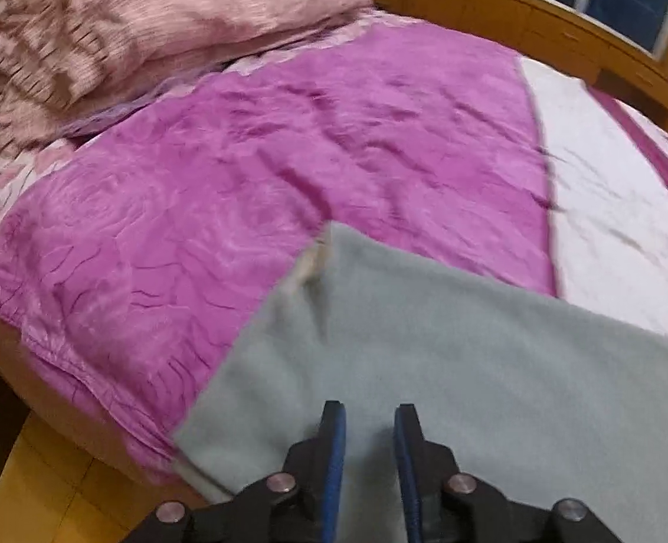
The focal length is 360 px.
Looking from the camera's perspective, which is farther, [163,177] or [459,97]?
[459,97]

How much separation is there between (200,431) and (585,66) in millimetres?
2549

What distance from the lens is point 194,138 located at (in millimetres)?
281

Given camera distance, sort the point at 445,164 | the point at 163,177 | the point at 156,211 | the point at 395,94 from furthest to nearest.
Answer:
the point at 395,94 > the point at 445,164 > the point at 163,177 > the point at 156,211

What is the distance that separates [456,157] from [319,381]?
0.872 ft

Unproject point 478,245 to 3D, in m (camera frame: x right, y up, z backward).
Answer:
(0.092, 0.018, -0.218)

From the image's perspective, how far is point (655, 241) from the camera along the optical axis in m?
0.291

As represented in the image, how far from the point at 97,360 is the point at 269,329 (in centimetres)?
9.4

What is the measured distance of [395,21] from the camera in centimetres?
113.2

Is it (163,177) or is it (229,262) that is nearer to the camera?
(229,262)

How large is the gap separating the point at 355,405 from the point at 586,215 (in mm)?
303

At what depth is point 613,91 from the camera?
5.179 feet

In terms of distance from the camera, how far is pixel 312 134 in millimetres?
304

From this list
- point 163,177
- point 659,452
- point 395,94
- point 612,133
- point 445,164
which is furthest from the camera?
point 612,133

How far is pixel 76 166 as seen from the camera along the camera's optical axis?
0.670 ft

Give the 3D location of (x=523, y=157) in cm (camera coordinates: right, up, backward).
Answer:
(21.3, 13.9, -36.4)

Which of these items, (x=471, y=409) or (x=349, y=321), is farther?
(x=349, y=321)

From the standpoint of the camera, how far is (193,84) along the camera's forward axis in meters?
0.376

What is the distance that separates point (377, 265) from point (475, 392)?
7.7cm

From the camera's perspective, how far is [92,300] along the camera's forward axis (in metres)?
0.154

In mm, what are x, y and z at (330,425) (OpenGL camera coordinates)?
(-2, -45, -100)

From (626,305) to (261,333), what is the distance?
25.2 centimetres

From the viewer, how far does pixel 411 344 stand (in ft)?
0.508
